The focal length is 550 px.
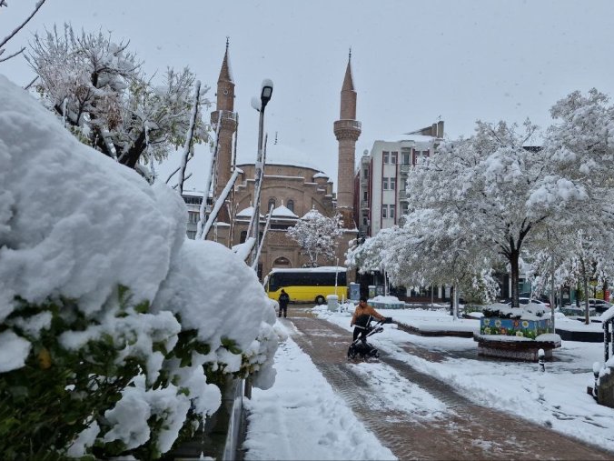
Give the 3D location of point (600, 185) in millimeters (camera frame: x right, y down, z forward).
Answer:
(7341, -1133, 13443)

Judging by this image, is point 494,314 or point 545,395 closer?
point 545,395

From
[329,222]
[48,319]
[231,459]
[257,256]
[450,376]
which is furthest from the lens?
[329,222]

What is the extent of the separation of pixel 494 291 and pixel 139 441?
33.3 meters

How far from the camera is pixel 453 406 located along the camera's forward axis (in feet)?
27.3

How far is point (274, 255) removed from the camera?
59279 millimetres

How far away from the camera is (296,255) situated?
5944cm

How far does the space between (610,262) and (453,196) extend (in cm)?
468

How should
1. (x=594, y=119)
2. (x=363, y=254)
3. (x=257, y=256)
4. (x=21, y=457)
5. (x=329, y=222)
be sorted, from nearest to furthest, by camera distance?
(x=21, y=457), (x=257, y=256), (x=594, y=119), (x=363, y=254), (x=329, y=222)

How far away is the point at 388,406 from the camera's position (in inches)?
325

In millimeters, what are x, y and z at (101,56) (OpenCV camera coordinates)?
(-3689, -3117, 10031)

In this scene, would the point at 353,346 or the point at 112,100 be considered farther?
the point at 353,346

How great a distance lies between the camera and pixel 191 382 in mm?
3901

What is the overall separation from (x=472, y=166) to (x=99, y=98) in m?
9.51

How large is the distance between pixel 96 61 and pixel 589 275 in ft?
74.7

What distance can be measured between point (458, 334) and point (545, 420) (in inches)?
520

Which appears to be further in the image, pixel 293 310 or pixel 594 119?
pixel 293 310

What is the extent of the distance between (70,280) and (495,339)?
13546 millimetres

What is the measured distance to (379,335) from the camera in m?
20.8

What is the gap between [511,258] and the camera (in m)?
14.8

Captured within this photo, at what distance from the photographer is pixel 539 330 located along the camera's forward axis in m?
14.2

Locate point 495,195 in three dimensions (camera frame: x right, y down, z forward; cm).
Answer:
(470, -88, 1350)

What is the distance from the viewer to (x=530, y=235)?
14.5 m
